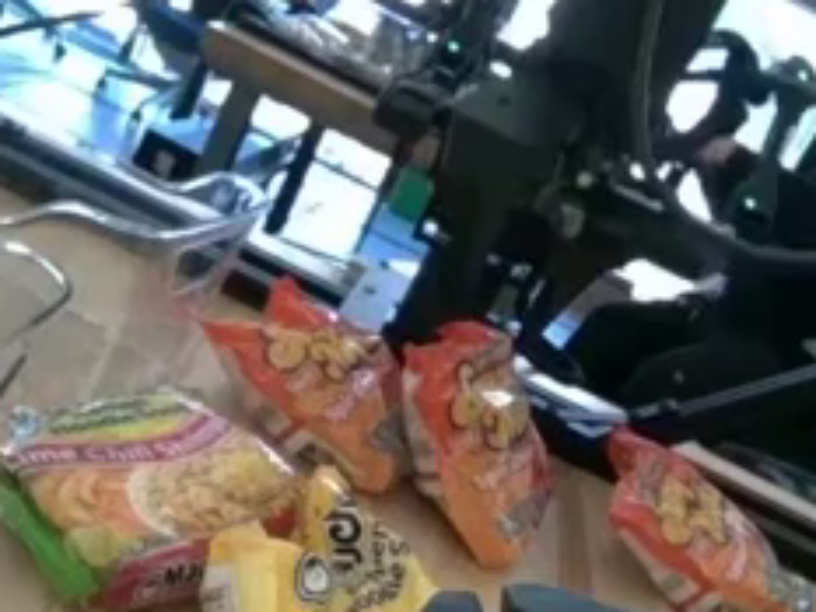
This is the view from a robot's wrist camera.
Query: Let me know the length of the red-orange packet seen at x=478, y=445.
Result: 12.0 cm
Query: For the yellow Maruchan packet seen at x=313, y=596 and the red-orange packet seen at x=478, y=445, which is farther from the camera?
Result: the red-orange packet
